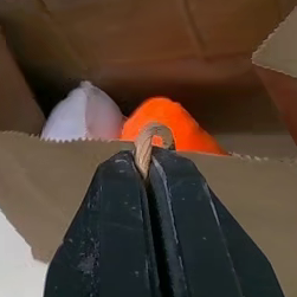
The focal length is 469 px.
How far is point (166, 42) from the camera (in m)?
0.264
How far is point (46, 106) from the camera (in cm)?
32.5
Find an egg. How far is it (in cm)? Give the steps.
Position in the image: (83, 114)
Edge pixels: (52, 110), (120, 110)
Span in the image = 120 − 52 = 68 px
Real span ≈ 4.4 cm
Depth = focal length × real span / span in the image = 469 × 4.4 / 68 = 30.3 cm
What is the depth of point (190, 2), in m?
0.237
